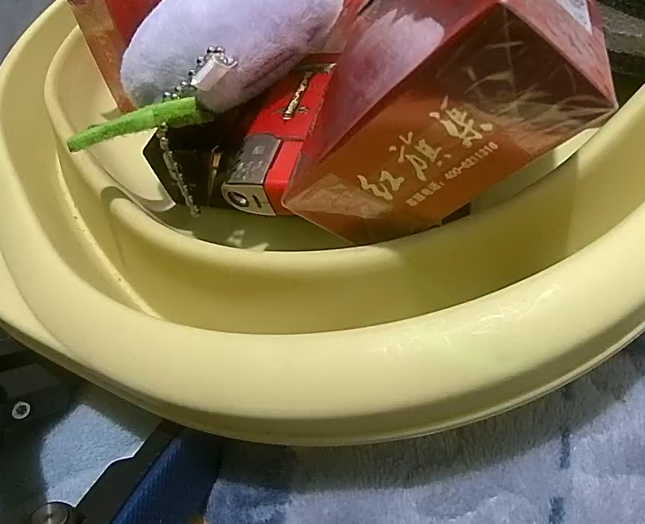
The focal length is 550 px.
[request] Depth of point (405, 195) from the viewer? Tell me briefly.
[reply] Point (405, 195) is at a depth of 92 millimetres.
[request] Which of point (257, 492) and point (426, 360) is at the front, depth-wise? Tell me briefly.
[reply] Comparing point (257, 492) with point (426, 360), the nearer to the camera is point (426, 360).
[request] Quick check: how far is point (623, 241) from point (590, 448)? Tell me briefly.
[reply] Point (590, 448) lies at a distance from point (623, 241) of about 42 millimetres.
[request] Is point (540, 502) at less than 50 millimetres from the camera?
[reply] no
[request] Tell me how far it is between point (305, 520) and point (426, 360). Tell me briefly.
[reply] The segment joining point (305, 520) and point (426, 360) has a length of 47 millimetres.
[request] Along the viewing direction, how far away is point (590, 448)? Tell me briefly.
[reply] The camera is separated from point (590, 448) by 91 millimetres.
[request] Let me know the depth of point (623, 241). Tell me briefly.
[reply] From the viewpoint of this photo, point (623, 241) is 77 millimetres away.
